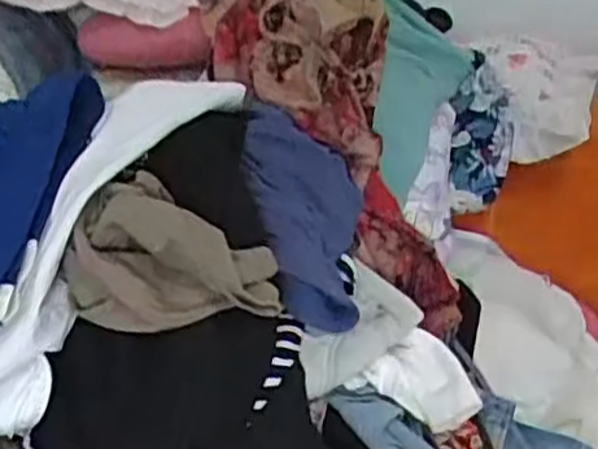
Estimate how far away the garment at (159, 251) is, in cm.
60.5
